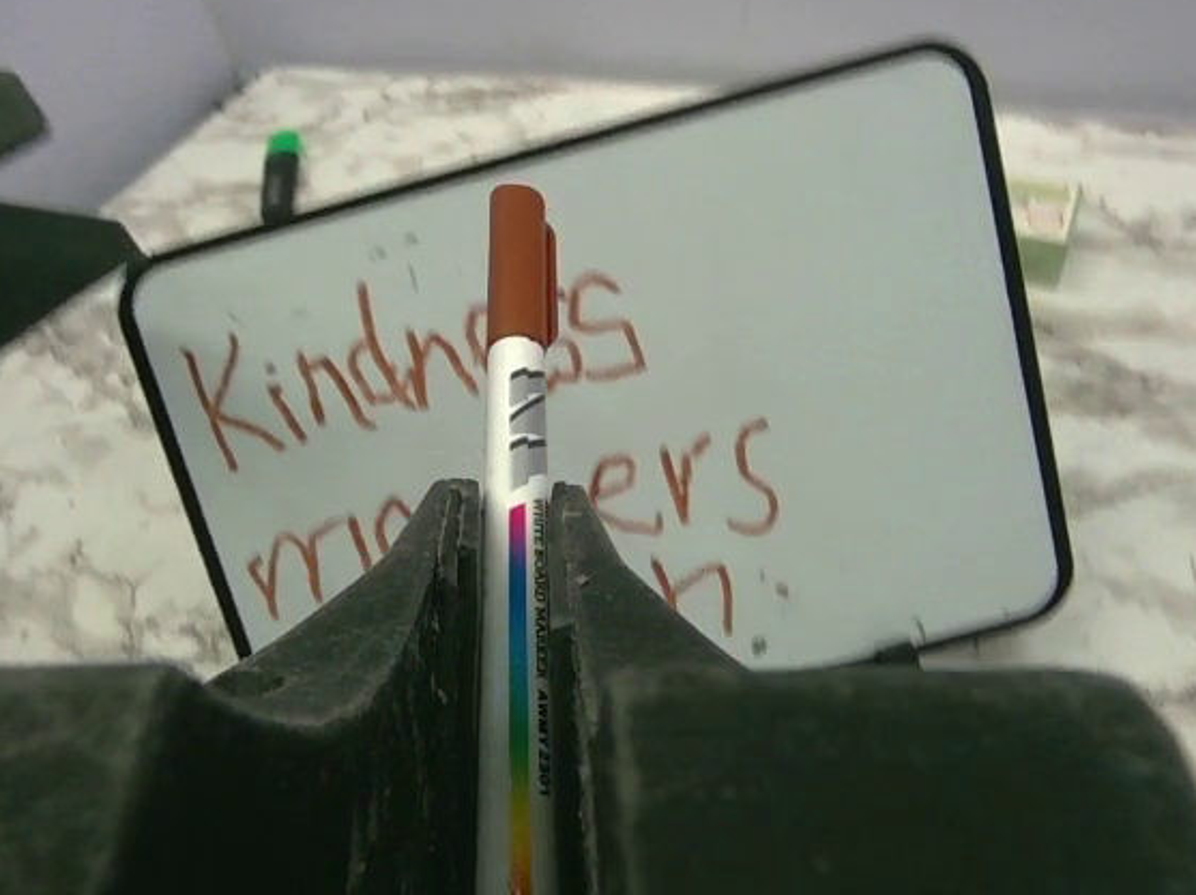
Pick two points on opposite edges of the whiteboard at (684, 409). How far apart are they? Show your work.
True size ≈ 29.5 cm
Endpoints: (198, 539), (1028, 318)
Apparent size = sqrt((1028 - 198)^2 + (539 - 318)^2) = 859 px
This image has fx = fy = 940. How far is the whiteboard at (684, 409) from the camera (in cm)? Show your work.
Distance from the camera = focal length * true size / apparent size = 940 * 29.5 / 859 = 32.3 cm
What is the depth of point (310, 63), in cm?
85.9
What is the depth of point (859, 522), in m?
0.325
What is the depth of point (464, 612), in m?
0.092
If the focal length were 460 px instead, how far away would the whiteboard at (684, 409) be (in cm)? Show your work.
Distance from the camera = focal length * true size / apparent size = 460 * 29.5 / 859 = 15.8 cm
